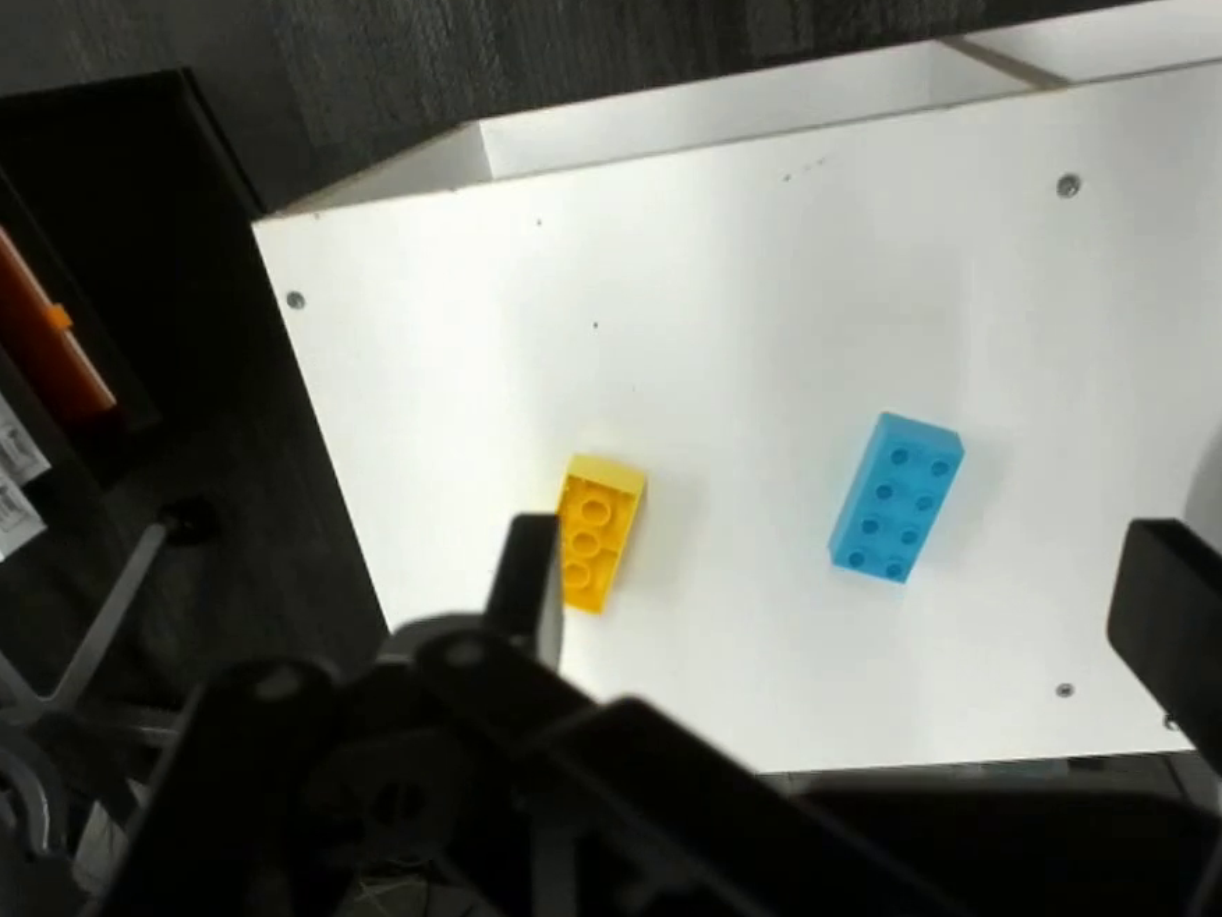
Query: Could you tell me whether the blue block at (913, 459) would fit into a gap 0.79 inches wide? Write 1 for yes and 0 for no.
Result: 0
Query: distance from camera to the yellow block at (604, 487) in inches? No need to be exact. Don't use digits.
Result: sixteen inches
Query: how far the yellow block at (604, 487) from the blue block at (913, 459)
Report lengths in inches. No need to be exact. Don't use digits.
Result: five inches
